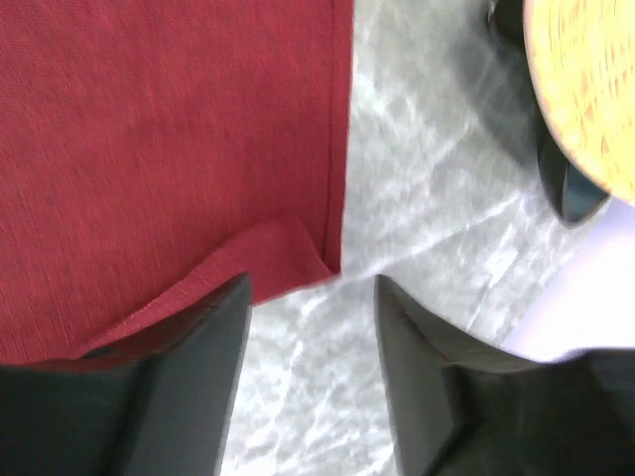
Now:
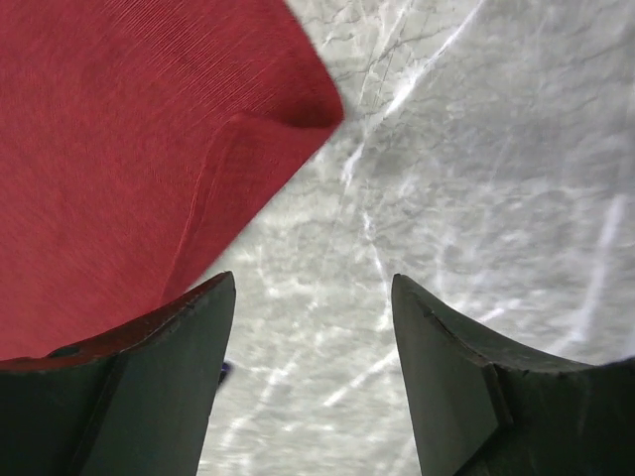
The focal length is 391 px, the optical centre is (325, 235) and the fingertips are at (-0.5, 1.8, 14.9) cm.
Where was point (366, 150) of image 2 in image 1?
[331, 297]
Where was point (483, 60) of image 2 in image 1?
[423, 271]
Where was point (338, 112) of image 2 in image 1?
[337, 265]
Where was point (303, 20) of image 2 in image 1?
[347, 194]
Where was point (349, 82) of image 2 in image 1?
[349, 249]
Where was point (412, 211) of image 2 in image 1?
[332, 351]
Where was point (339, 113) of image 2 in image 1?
[337, 266]
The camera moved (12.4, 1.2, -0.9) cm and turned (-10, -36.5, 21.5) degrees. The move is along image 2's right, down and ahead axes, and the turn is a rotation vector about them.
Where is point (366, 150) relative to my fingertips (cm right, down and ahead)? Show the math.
Same point in image 1: (331, 297)
Lens distortion: small
Without the rotation = (331, 297) rotated by (10, 36.5, -21.5) degrees = (632, 170)
Parallax in x = 632 - 366 = 266 px
Pixels from centre = 632 - 325 = 307 px
Depth = (focal length * move right - pixels from centre * move ahead) / parallax = (391 * 12.4 - 307 * (-0.9)) / 266 = (4848.4 - (-276.3)) / 266 = 5124.7 / 266 = 19.3 cm
Right of the camera = (x - centre x) * depth / focal length = (366 - 325) * 19.3 / 391 = 2.0 cm
Down from the camera = (y - centre y) * depth / focal length = (150 - 235) * 19.3 / 391 = -4.2 cm
Offset = (right, down, depth) - fingertips = (2.0, -4.2, 19.3) - (-0.5, 1.8, 14.9) = (2.5, -6.0, 4.4) cm
Would closing now pinch that exact spot? no
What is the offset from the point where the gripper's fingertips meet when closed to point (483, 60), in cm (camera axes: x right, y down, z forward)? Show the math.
Same point in image 1: (423, 271)
Lens distortion: small
Without the rotation = (423, 271) rotated by (10, 36.5, -21.5) degrees = (791, 77)
Parallax in x = 791 - 483 = 308 px
Pixels from centre = 791 - 325 = 466 px
Depth = (focal length * move right - pixels from centre * move ahead) / parallax = (391 * 12.4 - 466 * (-0.9)) / 308 = (4848.4 - (-419.4)) / 308 = 5267.8 / 308 = 17.1 cm
Right of the camera = (x - centre x) * depth / focal length = (483 - 325) * 17.1 / 391 = 6.9 cm
Down from the camera = (y - centre y) * depth / focal length = (60 - 235) * 17.1 / 391 = -7.7 cm
Offset = (right, down, depth) - fingertips = (6.9, -7.7, 17.1) - (-0.5, 1.8, 14.9) = (7.4, -9.5, 2.2) cm
Would closing now pinch that exact spot? no
